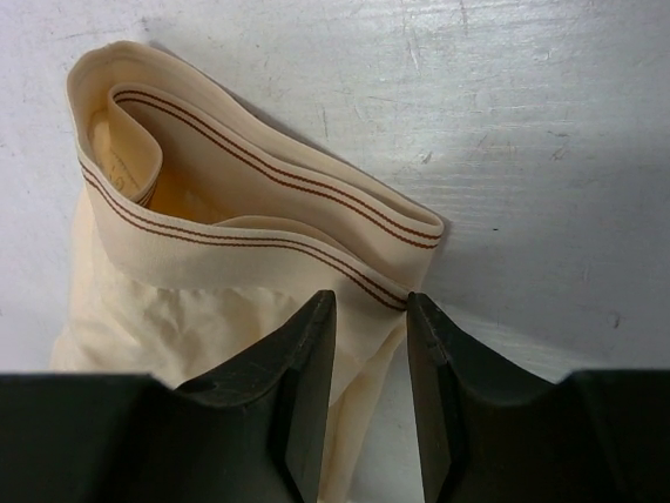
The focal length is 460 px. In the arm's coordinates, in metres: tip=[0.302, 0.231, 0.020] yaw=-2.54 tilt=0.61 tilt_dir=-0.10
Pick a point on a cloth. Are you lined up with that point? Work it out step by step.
Cloth: at (177, 295)
Spot straight below the gripper: (366, 290)
Offset right in the image ~ -0.061 m
Offset up in the image ~ -0.008 m
Image right, in the arm's axes = (cos(yaw), sin(yaw)) = (cos(-2.54), sin(-2.54)) = (-0.824, -0.566)
Image up, in the arm's axes = (-sin(yaw), cos(yaw)) = (0.566, -0.824)
Move = offset right * image right + offset up * image up = -0.061 * (-0.824, -0.566) + (-0.008) * (0.566, -0.824) = (0.046, 0.041) m
Goal = tip + move = (0.302, 0.231) + (0.046, 0.041) = (0.348, 0.272) m
Length of the move = sqrt(0.046**2 + 0.041**2) = 0.062 m
Lined up (within 0.02 m)? 0.062 >= 0.02, so no
